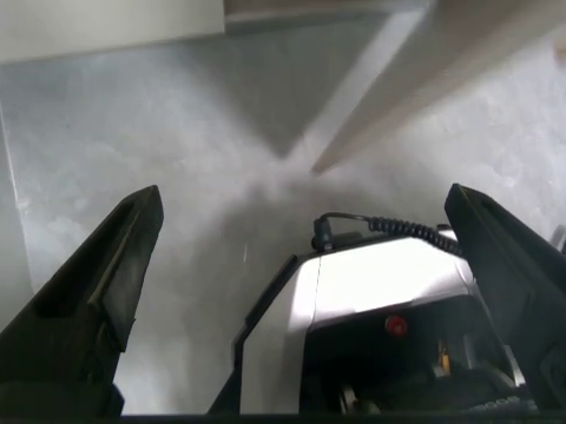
nearer item, the point at (30, 34) vs the point at (120, 161) - The point at (30, 34)
camera range to the point at (67, 247) - 70 cm
the point at (505, 72) z distance from camera - 83 cm
the point at (232, 266) depth from viewpoint - 75 cm
the point at (243, 70) camera distance - 74 cm
distance camera to the point at (21, 19) - 49 cm
line length the point at (30, 34) to the point at (232, 266) - 49 cm
the point at (243, 70) distance from the point at (21, 19) - 36 cm
